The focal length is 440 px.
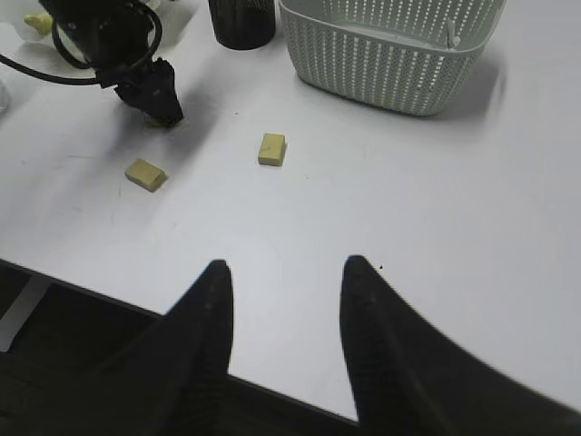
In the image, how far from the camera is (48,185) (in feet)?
1.374

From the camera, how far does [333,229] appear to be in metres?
0.379

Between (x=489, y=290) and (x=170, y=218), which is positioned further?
(x=170, y=218)

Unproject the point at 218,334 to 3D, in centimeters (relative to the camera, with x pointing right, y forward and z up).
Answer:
(-1.6, 9.9, -2.9)

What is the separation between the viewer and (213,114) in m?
0.466

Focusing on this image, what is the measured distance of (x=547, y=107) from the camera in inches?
17.86

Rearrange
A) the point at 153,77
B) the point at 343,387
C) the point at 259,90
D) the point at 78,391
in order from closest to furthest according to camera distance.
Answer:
the point at 78,391 → the point at 343,387 → the point at 153,77 → the point at 259,90

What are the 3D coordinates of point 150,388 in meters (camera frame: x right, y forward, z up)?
(-0.021, 0.065, -0.027)

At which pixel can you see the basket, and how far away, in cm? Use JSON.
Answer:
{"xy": [390, 54], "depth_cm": 39.4}

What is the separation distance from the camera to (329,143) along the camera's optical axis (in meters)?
0.437

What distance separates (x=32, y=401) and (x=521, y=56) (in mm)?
1103

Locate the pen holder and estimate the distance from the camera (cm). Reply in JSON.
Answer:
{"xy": [241, 23], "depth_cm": 50.4}

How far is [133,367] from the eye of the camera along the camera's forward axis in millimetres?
71

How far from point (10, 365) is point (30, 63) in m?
0.782

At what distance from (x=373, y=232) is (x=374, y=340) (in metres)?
0.294

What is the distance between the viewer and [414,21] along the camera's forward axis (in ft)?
1.685

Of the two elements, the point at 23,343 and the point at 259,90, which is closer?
the point at 259,90

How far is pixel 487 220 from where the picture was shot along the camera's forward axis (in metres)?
0.379
